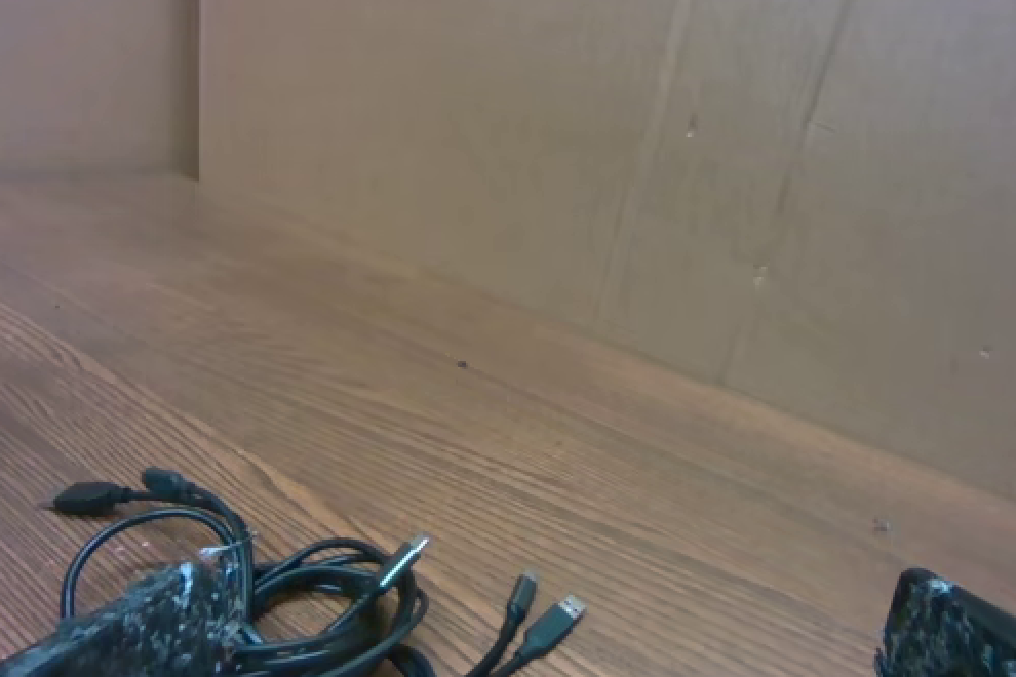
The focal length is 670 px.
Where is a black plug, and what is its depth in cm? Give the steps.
Position in the image: (91, 499)
Edge pixels: (54, 498), (130, 498)
Apparent size = 130 − 54 = 76 px
Physical size ≈ 3.8 cm
Depth = focal length × physical size / apparent size = 670 × 3.8 / 76 = 33.5 cm
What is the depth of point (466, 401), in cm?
53.1
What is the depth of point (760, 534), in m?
0.441
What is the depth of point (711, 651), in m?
0.342
